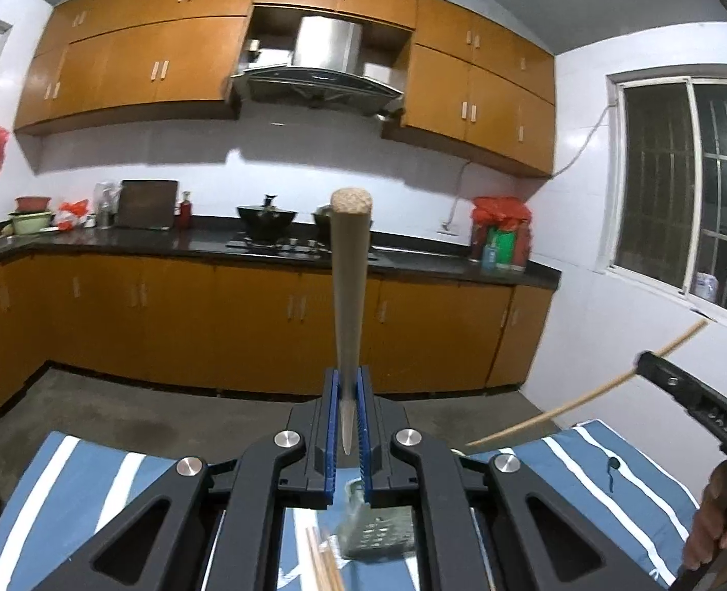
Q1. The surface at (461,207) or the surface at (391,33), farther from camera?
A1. The surface at (461,207) is more distant.

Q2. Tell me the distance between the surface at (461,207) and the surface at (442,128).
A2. Somewhere around 2.2 ft.

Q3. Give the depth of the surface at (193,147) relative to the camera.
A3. 5.1 ft or so.

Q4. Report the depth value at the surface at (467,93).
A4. Somewhere near 4.8 ft.

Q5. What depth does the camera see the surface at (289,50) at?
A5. I'd say 4.9 ft.

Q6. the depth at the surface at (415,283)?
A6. Looks like 4.9 ft.

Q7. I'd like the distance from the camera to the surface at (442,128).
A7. Close to 5.0 ft.

